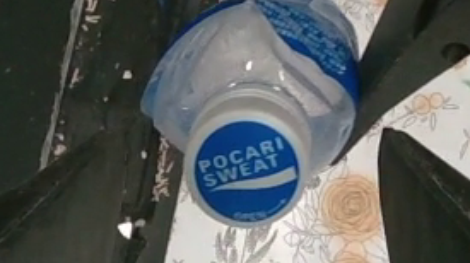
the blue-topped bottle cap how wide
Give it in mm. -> Best guess: 28 mm.
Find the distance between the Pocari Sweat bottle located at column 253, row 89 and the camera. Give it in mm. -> Close to 171 mm.
